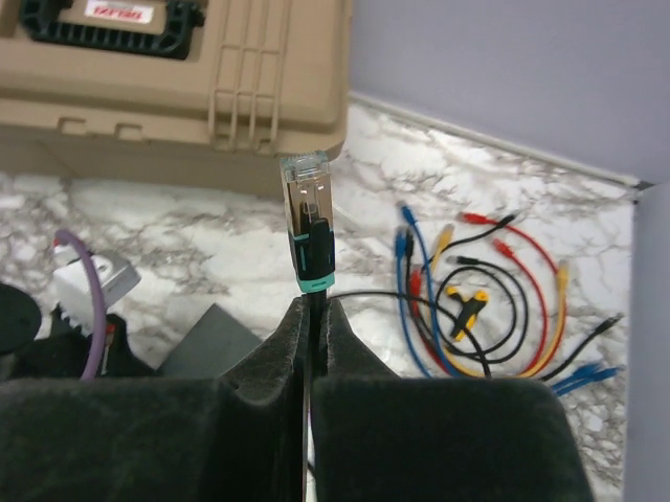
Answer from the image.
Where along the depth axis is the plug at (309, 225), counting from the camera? About 11.5 centimeters.
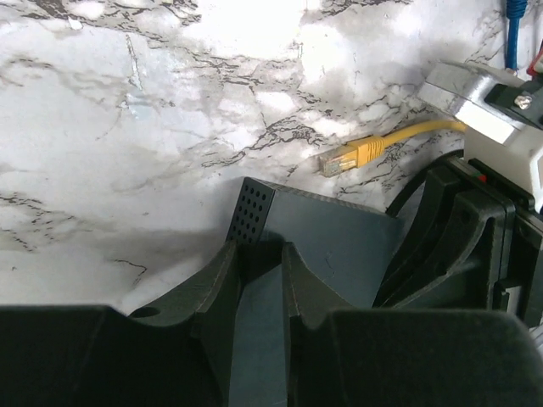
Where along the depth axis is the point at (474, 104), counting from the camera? About 14.7 centimeters.
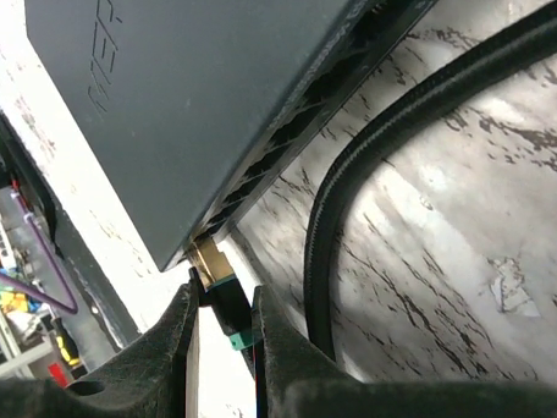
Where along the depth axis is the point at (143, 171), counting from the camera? About 12.9 centimeters.
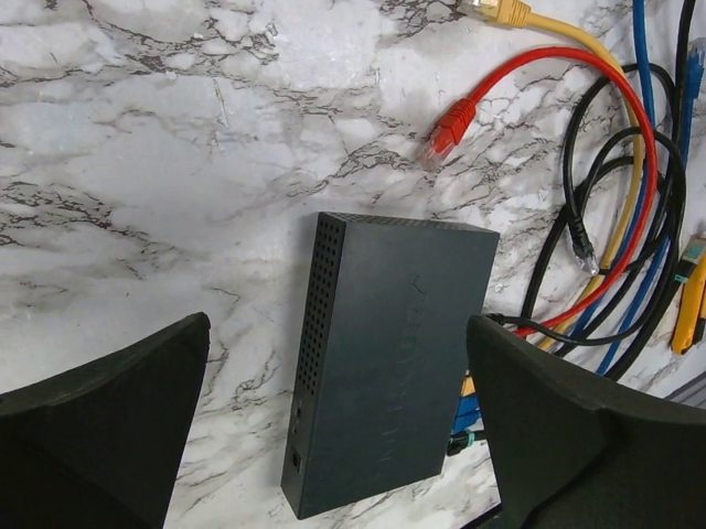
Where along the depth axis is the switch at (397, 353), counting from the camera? About 22.3 centimeters.
